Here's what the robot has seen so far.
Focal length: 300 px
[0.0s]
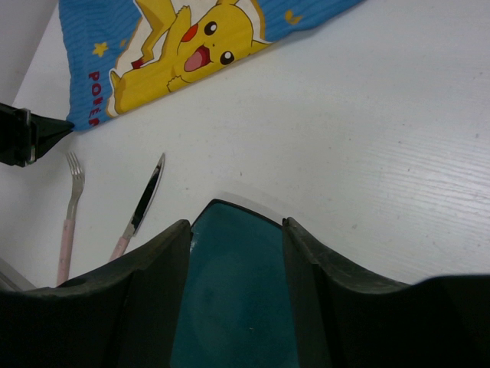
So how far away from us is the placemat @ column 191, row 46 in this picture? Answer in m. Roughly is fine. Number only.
0.40

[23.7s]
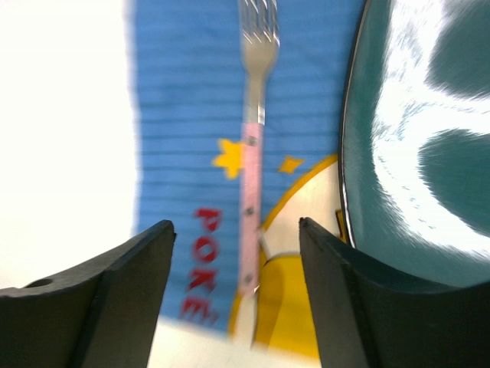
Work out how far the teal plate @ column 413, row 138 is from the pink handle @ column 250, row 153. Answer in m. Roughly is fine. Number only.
0.10

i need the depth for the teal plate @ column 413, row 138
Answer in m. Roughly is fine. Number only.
0.18

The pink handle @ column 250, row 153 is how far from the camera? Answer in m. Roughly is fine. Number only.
0.22

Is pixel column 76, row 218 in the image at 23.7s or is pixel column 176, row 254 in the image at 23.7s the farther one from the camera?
pixel column 76, row 218 in the image at 23.7s

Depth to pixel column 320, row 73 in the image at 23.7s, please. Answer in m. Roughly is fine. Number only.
0.20

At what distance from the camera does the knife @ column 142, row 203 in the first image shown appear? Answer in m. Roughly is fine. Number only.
0.39

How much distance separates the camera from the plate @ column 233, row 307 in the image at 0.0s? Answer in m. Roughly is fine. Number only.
0.29

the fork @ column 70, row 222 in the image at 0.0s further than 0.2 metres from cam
Yes.

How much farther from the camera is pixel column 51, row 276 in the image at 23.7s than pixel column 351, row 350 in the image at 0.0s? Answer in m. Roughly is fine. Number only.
0.02

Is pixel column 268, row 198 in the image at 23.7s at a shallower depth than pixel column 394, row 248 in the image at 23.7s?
No.

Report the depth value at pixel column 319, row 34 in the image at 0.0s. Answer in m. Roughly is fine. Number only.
0.34

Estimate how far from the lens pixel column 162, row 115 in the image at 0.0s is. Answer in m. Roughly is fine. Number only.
0.41

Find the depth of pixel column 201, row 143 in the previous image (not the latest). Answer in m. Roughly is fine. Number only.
0.38

